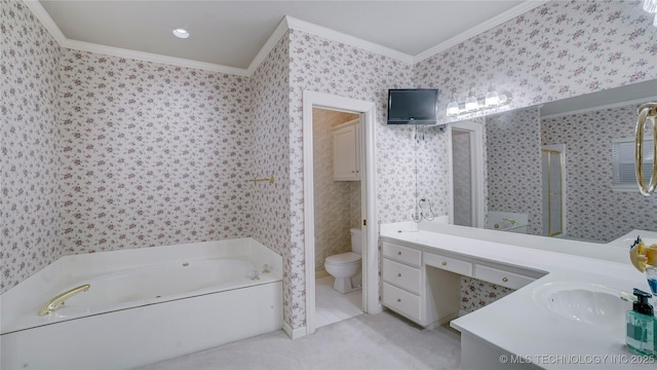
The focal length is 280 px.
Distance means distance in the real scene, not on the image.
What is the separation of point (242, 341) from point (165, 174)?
1842 mm

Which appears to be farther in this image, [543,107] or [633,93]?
[543,107]

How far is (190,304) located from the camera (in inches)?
84.6

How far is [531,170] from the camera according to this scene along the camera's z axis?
214 cm

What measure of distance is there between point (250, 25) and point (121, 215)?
2.20 m

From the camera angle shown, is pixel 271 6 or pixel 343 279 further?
pixel 343 279

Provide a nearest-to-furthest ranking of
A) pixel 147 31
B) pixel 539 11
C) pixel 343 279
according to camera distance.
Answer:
pixel 539 11 → pixel 147 31 → pixel 343 279

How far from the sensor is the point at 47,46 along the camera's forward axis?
226 centimetres

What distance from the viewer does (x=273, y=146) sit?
8.60ft

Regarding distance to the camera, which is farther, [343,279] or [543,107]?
[343,279]

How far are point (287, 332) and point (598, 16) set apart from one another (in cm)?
317

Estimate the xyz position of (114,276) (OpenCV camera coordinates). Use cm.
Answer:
(-196, 84, 254)

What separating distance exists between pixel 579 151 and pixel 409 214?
1.46 m

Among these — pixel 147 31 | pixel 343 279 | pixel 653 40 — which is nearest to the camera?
pixel 653 40

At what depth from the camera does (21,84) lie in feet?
6.31

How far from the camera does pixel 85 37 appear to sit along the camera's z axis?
2.48 meters

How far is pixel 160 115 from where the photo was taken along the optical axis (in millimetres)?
2896

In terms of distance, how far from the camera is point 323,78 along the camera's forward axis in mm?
2451

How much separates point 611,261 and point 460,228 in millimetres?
1027

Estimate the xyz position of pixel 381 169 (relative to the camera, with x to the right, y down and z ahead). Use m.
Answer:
(0.53, -0.16, 2.76)

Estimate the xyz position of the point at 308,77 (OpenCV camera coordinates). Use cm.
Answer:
(-17, -92, 237)

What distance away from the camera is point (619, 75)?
1.68 meters

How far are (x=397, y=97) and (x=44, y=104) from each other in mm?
3000
